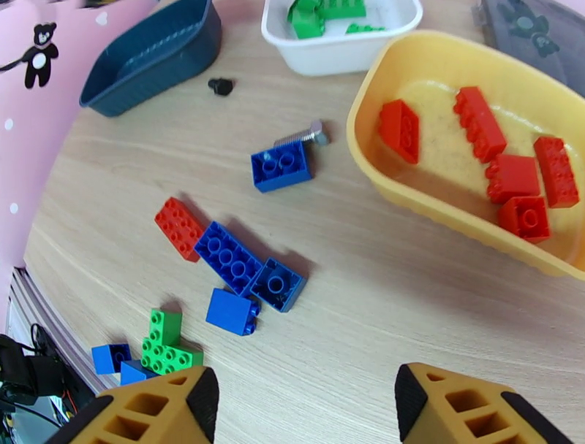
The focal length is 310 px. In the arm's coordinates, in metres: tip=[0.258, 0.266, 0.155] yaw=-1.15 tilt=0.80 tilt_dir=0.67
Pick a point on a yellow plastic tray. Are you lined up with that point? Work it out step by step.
Yellow plastic tray: at (423, 66)
Going straight down, the gripper lands at: (352, 345)
Offset right in the image ≈ 0.089 m
Offset up in the image ≈ 0.237 m
Image right, in the arm's axes = (cos(yaw), sin(yaw)) = (cos(-1.15), sin(-1.15)) = (0.408, -0.913)
Image up, in the arm's axes = (-sin(yaw), cos(yaw)) = (0.913, 0.408)
Move = offset right * image right + offset up * image up = 0.089 * (0.408, -0.913) + 0.237 * (0.913, 0.408) = (0.253, 0.015) m
Goal = tip + move = (0.258, 0.266) + (0.253, 0.015) = (0.511, 0.281) m
Distance to move = sqrt(0.253^2 + 0.015^2) = 0.253 m
Lined up (within 0.02 m)? 0.253 >= 0.02, so no
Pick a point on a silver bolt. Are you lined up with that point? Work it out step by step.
Silver bolt: at (315, 134)
Going straight down, the gripper lands at: (352, 345)
Offset right in the image ≈ -0.020 m
Offset up in the image ≈ 0.175 m
Image right, in the arm's axes = (cos(yaw), sin(yaw)) = (cos(-1.15), sin(-1.15)) = (0.408, -0.913)
Image up, in the arm's axes = (-sin(yaw), cos(yaw)) = (0.913, 0.408)
Move = offset right * image right + offset up * image up = -0.020 * (0.408, -0.913) + 0.175 * (0.913, 0.408) = (0.152, 0.090) m
Goal = tip + move = (0.258, 0.266) + (0.152, 0.090) = (0.410, 0.356) m
Distance to move = sqrt(0.152^2 + 0.090^2) = 0.177 m
Lined up (within 0.02 m)? 0.177 >= 0.02, so no
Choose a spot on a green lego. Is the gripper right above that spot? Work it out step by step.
Green lego: at (336, 12)
Going straight down, the gripper lands at: (352, 345)
Offset right in the image ≈ 0.013 m (measured in the arm's xy plane; from this camera angle, the point appears left of the landing spot)
Offset up in the image ≈ 0.364 m
Image right, in the arm's axes = (cos(yaw), sin(yaw)) = (cos(-1.15), sin(-1.15)) = (0.408, -0.913)
Image up, in the arm's axes = (-sin(yaw), cos(yaw)) = (0.913, 0.408)
Move = offset right * image right + offset up * image up = 0.013 * (0.408, -0.913) + 0.364 * (0.913, 0.408) = (0.338, 0.137) m
Goal = tip + move = (0.258, 0.266) + (0.338, 0.137) = (0.596, 0.403) m
Distance to move = sqrt(0.338^2 + 0.137^2) = 0.365 m
Lined up (within 0.02 m)? 0.365 >= 0.02, so no
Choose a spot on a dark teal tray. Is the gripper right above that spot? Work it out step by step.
Dark teal tray: at (175, 54)
Going straight down, the gripper lands at: (352, 345)
Offset right in the image ≈ -0.175 m
Offset up in the image ≈ 0.306 m
Image right, in the arm's axes = (cos(yaw), sin(yaw)) = (cos(-1.15), sin(-1.15)) = (0.408, -0.913)
Image up, in the arm's axes = (-sin(yaw), cos(yaw)) = (0.913, 0.408)
Move = offset right * image right + offset up * image up = -0.175 * (0.408, -0.913) + 0.306 * (0.913, 0.408) = (0.208, 0.285) m
Goal = tip + move = (0.258, 0.266) + (0.208, 0.285) = (0.466, 0.551) m
Distance to move = sqrt(0.208^2 + 0.285^2) = 0.353 m
Lined up (within 0.02 m)? 0.353 >= 0.02, so no
